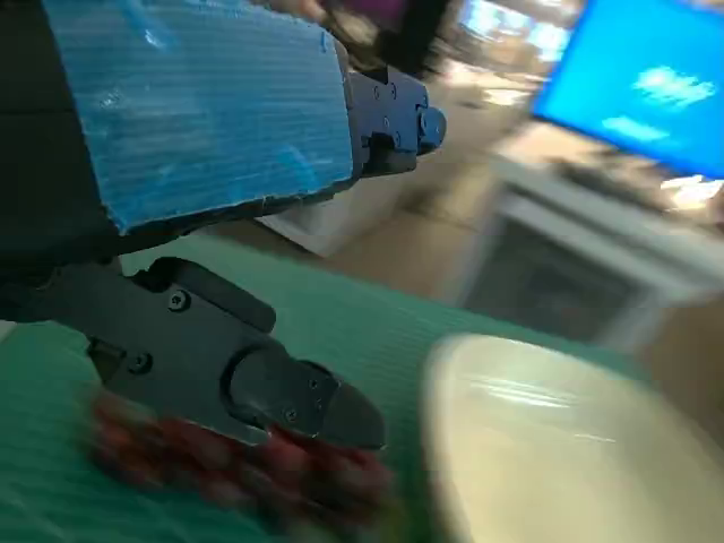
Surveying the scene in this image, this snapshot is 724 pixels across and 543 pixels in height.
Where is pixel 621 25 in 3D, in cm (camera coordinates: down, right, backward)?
(-60.4, 63.4, -106.5)

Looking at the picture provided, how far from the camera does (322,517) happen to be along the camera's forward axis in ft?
0.780

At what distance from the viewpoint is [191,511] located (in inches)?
8.97

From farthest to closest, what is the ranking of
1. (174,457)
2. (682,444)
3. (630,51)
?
(630,51)
(682,444)
(174,457)

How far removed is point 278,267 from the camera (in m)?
0.453

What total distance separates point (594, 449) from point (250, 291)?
330mm

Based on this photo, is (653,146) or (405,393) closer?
(405,393)

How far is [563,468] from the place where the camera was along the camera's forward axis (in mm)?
353

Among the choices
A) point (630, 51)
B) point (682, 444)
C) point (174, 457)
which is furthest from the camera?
point (630, 51)

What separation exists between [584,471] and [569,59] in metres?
1.100

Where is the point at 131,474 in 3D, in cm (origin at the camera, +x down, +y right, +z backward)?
(10.3, -11.7, -22.5)

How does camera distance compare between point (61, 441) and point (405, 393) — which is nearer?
point (61, 441)

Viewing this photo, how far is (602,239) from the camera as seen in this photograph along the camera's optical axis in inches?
47.55

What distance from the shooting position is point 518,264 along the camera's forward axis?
4.275 ft

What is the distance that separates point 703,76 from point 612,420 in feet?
3.682

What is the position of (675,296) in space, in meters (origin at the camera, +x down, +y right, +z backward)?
(0.062, 0.870, -1.212)

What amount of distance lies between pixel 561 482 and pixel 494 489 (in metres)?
0.067

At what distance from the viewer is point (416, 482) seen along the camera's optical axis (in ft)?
0.979

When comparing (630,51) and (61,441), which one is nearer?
(61,441)

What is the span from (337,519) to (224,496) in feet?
0.201

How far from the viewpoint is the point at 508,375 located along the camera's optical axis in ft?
1.266

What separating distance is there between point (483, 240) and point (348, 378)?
101.8cm

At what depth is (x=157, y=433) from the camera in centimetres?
23.0
